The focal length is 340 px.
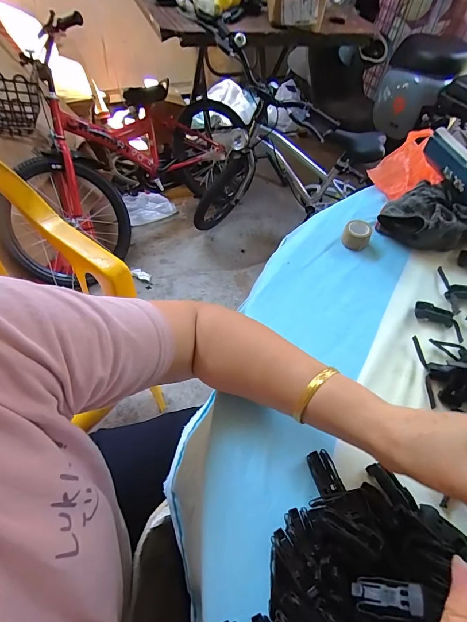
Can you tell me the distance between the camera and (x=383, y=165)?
1.969 feet

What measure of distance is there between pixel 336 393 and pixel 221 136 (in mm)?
2553

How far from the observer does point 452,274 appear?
459mm

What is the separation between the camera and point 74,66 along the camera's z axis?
74.39 inches

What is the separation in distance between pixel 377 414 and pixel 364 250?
1.046 feet

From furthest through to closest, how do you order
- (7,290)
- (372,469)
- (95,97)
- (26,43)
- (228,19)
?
1. (95,97)
2. (26,43)
3. (228,19)
4. (372,469)
5. (7,290)

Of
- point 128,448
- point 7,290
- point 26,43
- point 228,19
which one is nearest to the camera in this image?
point 7,290

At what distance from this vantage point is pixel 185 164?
1787 millimetres

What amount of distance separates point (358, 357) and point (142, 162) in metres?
1.606

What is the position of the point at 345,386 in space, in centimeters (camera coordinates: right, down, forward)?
(8.6, 5.8, 25.8)

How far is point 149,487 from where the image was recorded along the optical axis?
0.586m

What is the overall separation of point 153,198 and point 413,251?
1693 mm

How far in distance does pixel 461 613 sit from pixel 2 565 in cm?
23.7

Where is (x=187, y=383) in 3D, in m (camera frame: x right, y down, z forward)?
(-0.165, 0.262, 1.221)

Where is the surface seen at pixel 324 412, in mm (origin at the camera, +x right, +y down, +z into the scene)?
(69, 78, 256)

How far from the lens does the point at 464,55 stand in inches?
62.47

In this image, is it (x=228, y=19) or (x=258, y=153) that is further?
(x=258, y=153)

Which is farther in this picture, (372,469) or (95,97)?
(95,97)

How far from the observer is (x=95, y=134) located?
145.3 centimetres

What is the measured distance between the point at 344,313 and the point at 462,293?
159 millimetres

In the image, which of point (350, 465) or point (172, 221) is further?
point (172, 221)

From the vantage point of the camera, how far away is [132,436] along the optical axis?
1.959 ft

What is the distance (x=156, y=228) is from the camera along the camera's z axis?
183.0cm
